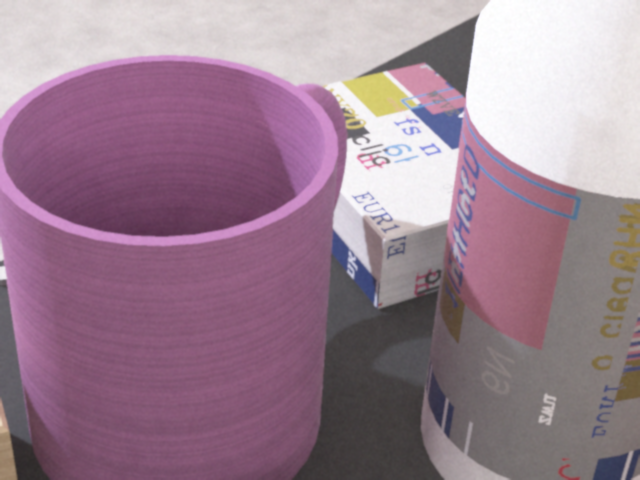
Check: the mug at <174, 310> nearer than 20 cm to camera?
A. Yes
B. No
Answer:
B
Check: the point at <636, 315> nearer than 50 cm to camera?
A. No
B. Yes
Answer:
B
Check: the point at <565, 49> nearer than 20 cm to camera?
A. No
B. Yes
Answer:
A
